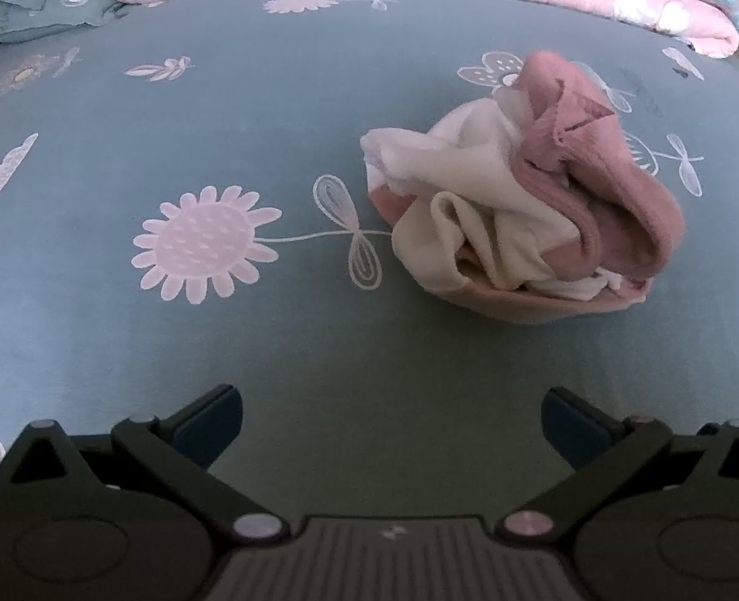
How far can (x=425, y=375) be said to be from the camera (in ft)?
1.104

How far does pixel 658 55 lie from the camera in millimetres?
675

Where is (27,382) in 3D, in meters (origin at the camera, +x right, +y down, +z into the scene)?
(-0.305, 0.076, 0.323)

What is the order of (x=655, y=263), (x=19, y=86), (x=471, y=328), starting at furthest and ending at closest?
1. (x=19, y=86)
2. (x=471, y=328)
3. (x=655, y=263)

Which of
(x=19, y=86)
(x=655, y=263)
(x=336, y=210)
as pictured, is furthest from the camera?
(x=19, y=86)

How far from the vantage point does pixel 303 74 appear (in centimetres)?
56.4

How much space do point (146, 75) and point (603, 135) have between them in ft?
2.112

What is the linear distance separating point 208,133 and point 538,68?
37.9 cm

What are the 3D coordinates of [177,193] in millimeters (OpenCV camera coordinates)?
(-199, -108, 439)

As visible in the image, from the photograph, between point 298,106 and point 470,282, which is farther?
point 298,106

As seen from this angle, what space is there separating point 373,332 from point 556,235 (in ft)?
0.514

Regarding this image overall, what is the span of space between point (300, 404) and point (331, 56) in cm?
50.1

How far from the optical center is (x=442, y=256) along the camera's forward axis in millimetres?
277

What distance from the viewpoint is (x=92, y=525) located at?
0.180 feet

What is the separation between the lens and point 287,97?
0.533 m

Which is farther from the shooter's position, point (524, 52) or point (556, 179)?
point (524, 52)

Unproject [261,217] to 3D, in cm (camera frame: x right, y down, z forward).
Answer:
(-10.2, -7.7, 41.8)

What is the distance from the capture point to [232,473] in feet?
0.970

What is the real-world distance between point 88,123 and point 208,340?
1.386 feet

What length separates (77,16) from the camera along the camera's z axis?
722mm

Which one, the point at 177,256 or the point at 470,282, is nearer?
the point at 470,282

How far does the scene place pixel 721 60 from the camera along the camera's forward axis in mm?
733

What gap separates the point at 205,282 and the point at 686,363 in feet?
1.402
